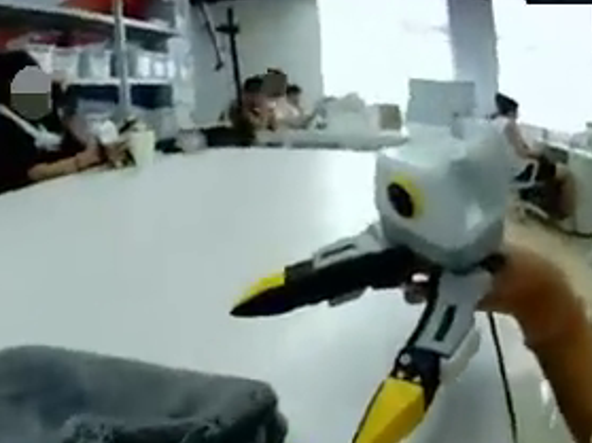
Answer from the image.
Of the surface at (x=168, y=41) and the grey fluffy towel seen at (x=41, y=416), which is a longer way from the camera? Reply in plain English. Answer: Depth comparison of the surface at (x=168, y=41) and the grey fluffy towel seen at (x=41, y=416): the farther is the surface at (x=168, y=41).
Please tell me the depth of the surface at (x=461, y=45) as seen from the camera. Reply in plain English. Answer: From the viewpoint of this photo, the surface at (x=461, y=45) is 557.4 cm away.
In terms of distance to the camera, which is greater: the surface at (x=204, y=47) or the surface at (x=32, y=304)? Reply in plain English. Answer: In terms of distance to the camera, between the surface at (x=204, y=47) and the surface at (x=32, y=304) the larger belongs to the surface at (x=204, y=47).
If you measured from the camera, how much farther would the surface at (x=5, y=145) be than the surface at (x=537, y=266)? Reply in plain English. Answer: The extra depth of the surface at (x=5, y=145) over the surface at (x=537, y=266) is 103.2 cm.
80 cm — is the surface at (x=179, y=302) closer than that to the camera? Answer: Yes.
